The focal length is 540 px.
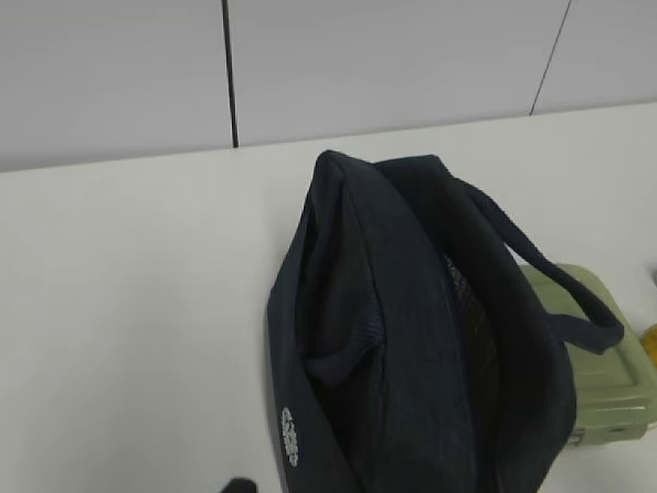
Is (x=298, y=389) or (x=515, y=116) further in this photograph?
(x=515, y=116)

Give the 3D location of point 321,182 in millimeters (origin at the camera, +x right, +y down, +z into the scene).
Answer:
(-5, -46, 389)

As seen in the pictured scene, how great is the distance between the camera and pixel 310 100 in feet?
2.137

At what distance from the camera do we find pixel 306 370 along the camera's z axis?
1.122 feet

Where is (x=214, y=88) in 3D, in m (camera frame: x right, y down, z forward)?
(-0.128, -0.177, 0.610)

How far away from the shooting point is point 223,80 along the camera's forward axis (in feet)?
1.987

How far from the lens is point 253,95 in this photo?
627mm

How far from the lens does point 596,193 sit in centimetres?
62.3

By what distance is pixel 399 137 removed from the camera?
0.683m

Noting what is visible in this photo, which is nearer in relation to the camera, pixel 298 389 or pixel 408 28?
pixel 298 389

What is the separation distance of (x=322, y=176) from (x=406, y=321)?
0.148 m

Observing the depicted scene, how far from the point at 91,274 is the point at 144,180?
0.136 meters

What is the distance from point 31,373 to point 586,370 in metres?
0.428

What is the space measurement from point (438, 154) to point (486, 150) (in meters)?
0.062

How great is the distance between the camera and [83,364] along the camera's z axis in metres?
0.449

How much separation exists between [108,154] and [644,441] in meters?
0.598

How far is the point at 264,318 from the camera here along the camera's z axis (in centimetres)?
48.5

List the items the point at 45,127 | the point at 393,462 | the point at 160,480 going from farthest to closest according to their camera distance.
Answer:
the point at 45,127 > the point at 160,480 > the point at 393,462

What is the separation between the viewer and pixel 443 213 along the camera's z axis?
1.220 feet

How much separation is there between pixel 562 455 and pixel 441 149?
0.377 metres

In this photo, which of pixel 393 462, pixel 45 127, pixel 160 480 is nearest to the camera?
pixel 393 462

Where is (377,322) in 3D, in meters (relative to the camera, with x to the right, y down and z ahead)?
(0.025, 0.039, 0.280)

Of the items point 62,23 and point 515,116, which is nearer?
point 62,23
